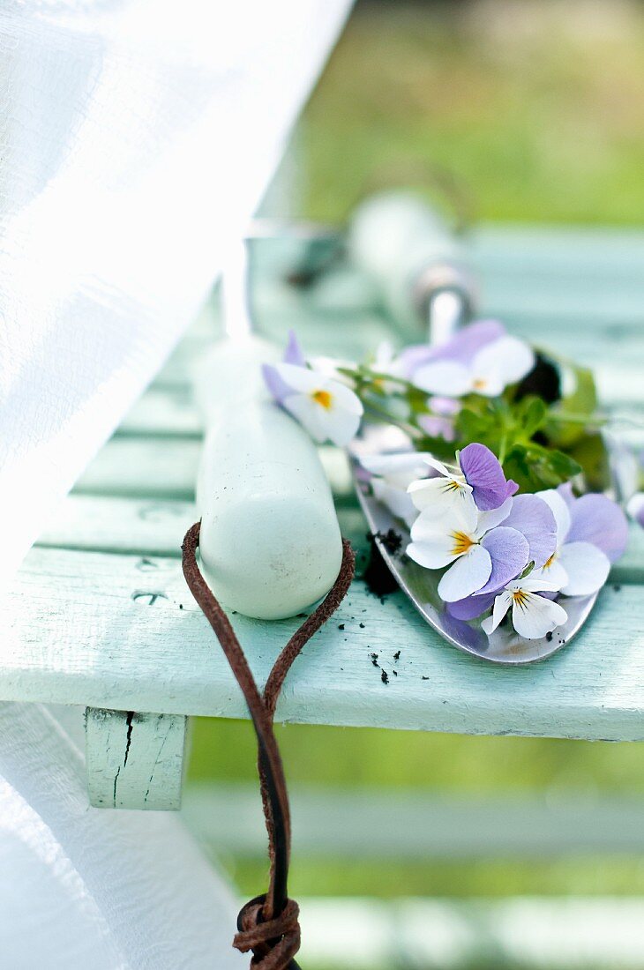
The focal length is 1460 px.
deeper of the metal garden scoop and the viola flower @ (537, 545) = metal garden scoop
the metal garden scoop est. width (mm) = 60
the white ceramic handle @ (261, 493) width estimate (mm) = 31
